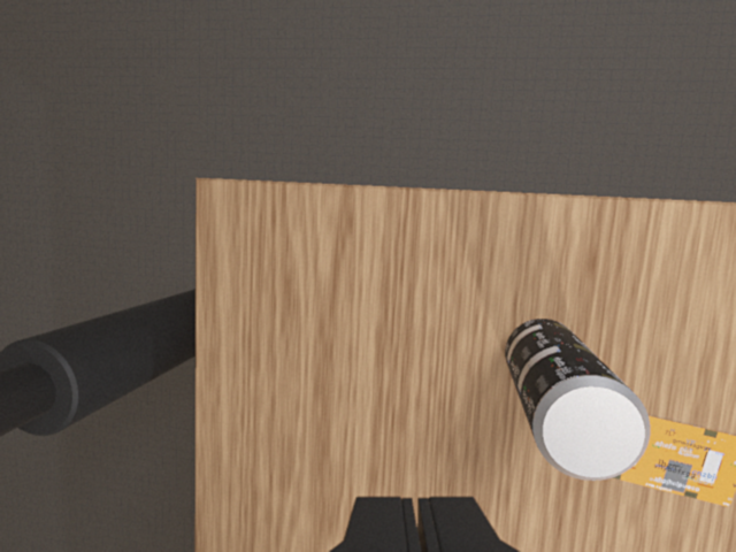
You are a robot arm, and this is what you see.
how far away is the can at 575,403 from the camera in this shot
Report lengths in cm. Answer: Approx. 22.1 centimeters.
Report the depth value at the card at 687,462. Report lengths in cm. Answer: Approx. 34.3 centimeters.
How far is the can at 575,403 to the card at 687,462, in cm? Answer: Approx. 19.9 centimeters.
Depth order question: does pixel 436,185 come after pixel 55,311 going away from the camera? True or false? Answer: False.
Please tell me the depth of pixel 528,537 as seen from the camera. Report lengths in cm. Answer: Approx. 37.3 centimeters.
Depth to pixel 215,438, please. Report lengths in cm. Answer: Approx. 41.1 centimeters.
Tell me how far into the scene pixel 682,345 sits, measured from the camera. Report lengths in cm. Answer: Approx. 33.4 centimeters.
